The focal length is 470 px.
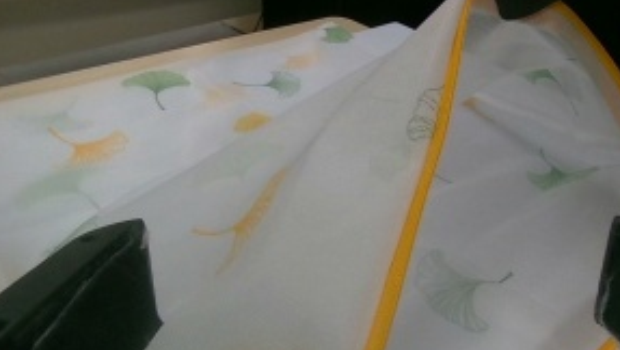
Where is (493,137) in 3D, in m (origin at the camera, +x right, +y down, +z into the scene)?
(0.151, -0.031, 0.382)

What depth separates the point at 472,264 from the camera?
27.1 cm

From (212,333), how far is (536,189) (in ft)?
0.81

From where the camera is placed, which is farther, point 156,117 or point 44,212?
point 156,117

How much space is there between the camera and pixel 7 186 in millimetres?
301

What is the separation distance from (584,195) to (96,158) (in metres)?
0.35

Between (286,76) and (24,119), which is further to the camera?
(286,76)

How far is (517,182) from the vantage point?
1.101ft

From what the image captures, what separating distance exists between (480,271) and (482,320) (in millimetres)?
36

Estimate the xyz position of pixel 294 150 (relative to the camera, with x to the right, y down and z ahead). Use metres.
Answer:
(-0.011, -0.018, 0.353)

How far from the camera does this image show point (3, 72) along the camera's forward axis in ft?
4.51

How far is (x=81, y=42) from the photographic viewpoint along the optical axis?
4.814 feet

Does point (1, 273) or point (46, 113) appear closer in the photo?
point (1, 273)

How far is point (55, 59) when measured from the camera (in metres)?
1.45

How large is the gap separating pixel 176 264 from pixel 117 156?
115mm

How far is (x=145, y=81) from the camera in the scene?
0.42 meters

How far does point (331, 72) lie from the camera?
465mm
